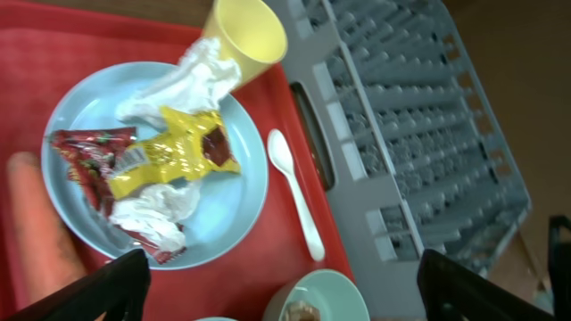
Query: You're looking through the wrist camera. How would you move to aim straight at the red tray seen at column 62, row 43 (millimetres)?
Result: Left 188mm; up 56mm
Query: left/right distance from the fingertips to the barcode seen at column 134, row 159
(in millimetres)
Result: Left 112mm
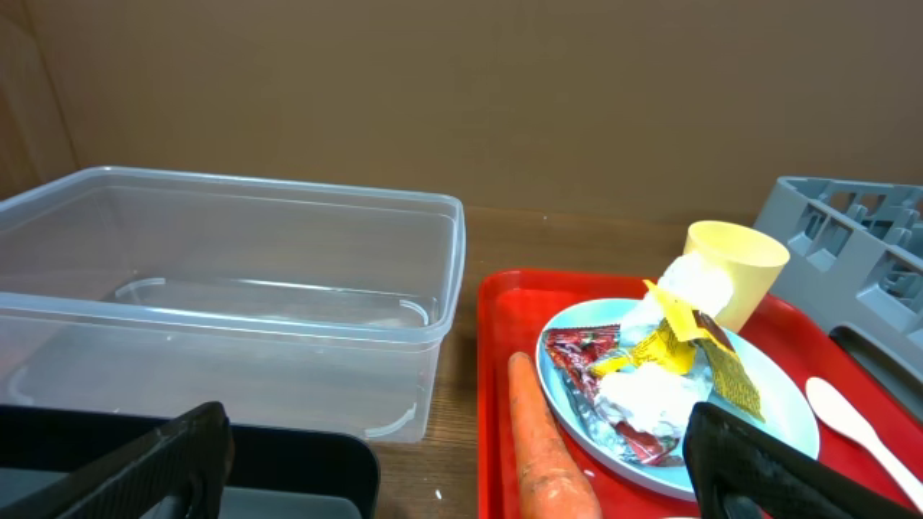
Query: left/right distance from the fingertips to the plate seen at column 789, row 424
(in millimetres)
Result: Right 216mm
